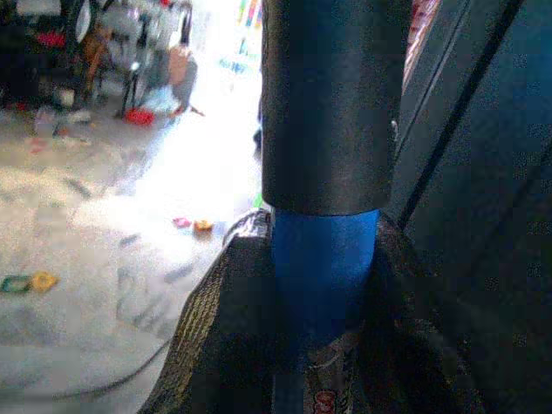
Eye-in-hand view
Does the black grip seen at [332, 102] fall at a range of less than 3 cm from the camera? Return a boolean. False
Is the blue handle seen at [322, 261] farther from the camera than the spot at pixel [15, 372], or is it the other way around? The spot at pixel [15, 372].
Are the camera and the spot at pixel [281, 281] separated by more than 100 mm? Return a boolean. False
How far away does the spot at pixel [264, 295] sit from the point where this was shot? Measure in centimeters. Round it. 6 cm.
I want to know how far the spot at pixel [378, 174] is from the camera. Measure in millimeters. 60 mm.
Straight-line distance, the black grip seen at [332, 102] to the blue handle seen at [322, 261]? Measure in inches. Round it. 1 in.
